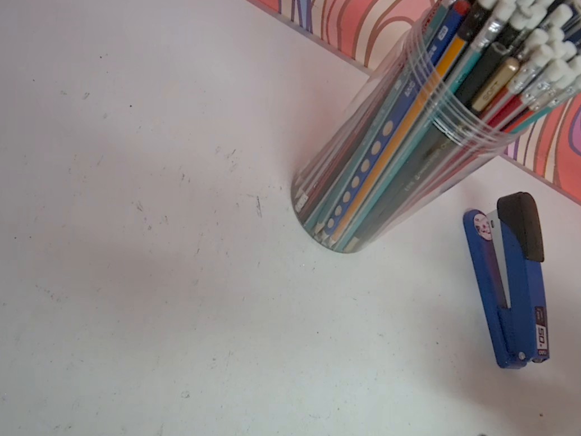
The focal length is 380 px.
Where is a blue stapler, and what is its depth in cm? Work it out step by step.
Pixel: (506, 233)
Edge pixels: (497, 205), (534, 362)
Span in pixels = √((534 - 497)² + (362 - 205)²) = 161 px
Actual span ≈ 13.7 cm
Distance = focal length · actual span / span in pixels = 380 · 13.7 / 161 = 32.3 cm
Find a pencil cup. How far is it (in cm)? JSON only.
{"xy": [412, 141], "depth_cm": 20.9}
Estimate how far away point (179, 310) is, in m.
0.233
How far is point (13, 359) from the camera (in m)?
0.188
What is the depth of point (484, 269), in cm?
36.7
